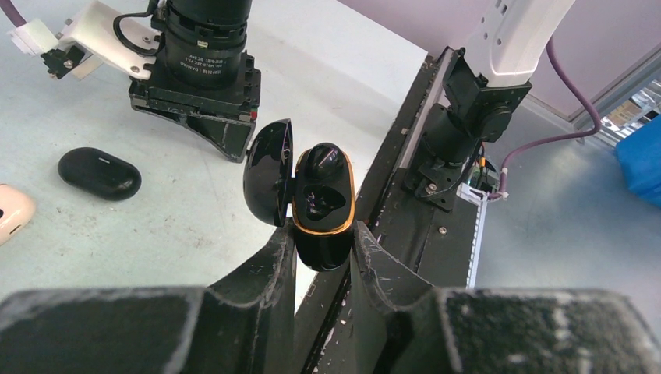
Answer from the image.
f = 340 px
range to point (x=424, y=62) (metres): 0.627
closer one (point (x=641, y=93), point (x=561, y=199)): point (x=561, y=199)
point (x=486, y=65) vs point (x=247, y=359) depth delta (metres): 0.277
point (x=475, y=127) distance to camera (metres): 0.379
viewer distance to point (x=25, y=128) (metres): 0.311
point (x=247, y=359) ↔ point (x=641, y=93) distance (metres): 0.876
